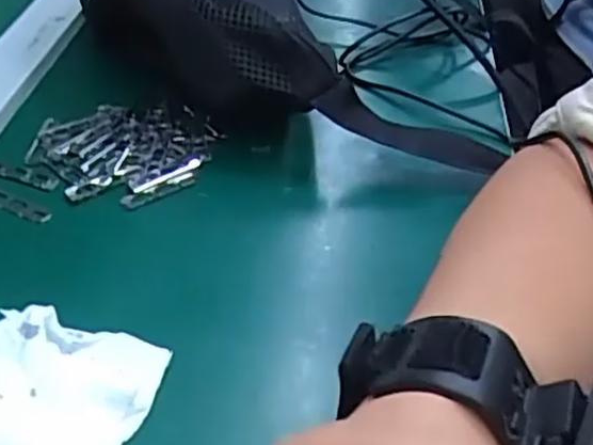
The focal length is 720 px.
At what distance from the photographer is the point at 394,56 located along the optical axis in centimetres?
50.0

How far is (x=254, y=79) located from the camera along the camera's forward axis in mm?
377

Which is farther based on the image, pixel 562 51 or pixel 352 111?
pixel 562 51

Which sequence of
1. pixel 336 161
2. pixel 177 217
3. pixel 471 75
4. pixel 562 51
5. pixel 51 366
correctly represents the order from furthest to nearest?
pixel 562 51 → pixel 471 75 → pixel 336 161 → pixel 177 217 → pixel 51 366

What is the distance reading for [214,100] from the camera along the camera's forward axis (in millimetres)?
388

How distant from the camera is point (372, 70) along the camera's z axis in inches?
19.16

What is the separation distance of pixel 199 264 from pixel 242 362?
2.34 inches

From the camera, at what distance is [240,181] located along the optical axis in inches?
15.26

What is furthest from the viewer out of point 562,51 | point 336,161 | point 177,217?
point 562,51

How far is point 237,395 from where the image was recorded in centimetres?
28.7

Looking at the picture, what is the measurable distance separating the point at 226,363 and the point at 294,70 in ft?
0.54

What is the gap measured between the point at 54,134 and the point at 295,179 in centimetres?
14.2

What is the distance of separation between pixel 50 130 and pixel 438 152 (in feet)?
0.72

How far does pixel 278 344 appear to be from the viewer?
308mm

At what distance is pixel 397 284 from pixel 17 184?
202 mm

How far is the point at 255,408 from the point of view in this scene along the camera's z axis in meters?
0.28

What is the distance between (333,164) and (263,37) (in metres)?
0.08

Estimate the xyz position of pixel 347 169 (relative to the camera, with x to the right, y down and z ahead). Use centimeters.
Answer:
(2.8, -3.0, 40.5)

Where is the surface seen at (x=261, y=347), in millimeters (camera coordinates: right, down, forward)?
(-15, 52, 306)

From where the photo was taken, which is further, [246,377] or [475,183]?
[475,183]

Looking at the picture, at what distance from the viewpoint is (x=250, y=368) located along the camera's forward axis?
29.8 cm

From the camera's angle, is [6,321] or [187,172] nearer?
[6,321]

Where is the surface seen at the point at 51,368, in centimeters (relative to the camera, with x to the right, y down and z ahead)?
(-9.4, 5.6, 27.5)
